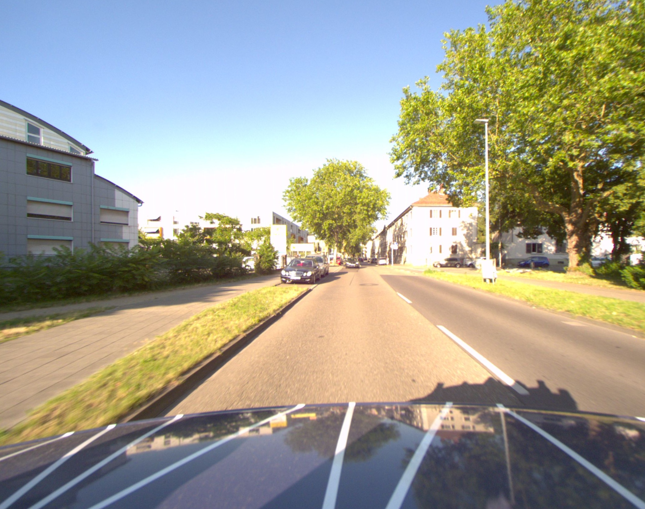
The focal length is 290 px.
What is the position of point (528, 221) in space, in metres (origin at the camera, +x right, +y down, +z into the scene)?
(18.19, -2.94, 23.43)

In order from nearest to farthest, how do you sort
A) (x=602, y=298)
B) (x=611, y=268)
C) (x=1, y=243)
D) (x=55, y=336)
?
(x=55, y=336), (x=602, y=298), (x=611, y=268), (x=1, y=243)

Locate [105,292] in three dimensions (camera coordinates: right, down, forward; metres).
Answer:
(-7.50, 1.35, 11.00)

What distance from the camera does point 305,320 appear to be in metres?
7.61

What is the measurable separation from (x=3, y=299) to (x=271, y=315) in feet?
24.2

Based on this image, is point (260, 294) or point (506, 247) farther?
point (506, 247)

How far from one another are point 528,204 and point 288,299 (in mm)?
19474

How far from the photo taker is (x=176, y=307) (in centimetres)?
916

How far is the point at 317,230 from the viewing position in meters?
45.6

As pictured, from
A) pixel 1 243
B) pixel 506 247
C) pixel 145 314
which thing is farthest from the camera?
pixel 506 247

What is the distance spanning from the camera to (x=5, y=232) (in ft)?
80.5

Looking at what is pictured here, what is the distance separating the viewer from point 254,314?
25.7 ft

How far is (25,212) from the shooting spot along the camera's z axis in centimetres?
2544

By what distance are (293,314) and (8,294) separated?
7.97 meters

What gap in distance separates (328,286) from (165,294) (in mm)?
7255

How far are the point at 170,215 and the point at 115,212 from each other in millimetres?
48213

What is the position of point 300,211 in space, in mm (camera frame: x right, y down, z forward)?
(-2779, -6108, 41723)

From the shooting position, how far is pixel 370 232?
73373 millimetres

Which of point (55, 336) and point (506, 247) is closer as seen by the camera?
point (55, 336)

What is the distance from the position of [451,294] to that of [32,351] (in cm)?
1212

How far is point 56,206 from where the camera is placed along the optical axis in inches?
1068

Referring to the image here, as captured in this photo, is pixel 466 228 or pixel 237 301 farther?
pixel 466 228

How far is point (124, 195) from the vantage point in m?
31.1
